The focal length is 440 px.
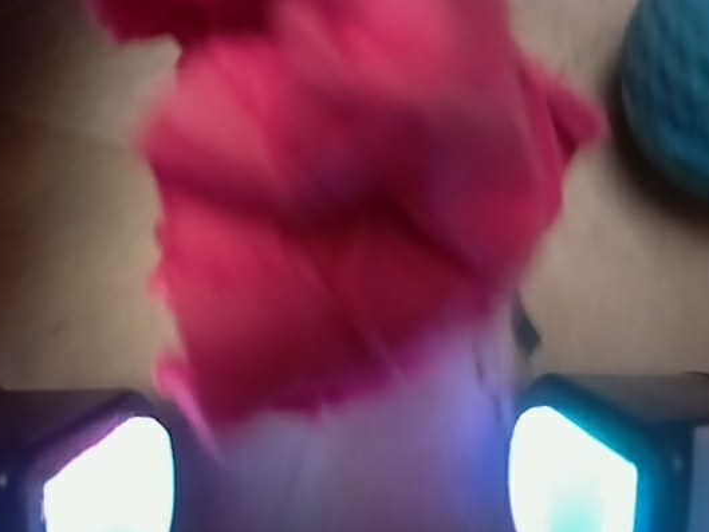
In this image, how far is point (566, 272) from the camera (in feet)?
0.264

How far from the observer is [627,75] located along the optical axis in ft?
0.232

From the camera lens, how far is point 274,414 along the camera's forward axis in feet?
0.259

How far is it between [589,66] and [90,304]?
0.105 m

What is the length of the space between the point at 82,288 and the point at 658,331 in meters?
0.107

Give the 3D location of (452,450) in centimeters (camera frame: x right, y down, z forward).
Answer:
(1.7, 3.2, 7.7)

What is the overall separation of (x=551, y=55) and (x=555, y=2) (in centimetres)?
1.1

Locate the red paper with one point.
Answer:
[343,188]

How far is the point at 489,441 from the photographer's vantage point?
77 millimetres

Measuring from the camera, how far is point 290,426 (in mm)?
79

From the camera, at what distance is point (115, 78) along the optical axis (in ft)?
0.275

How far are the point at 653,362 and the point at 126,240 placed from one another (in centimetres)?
9.9

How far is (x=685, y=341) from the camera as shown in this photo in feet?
0.257

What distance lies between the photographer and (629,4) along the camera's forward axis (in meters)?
0.082

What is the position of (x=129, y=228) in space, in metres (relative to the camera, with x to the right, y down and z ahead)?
(-0.043, -0.007, 0.082)
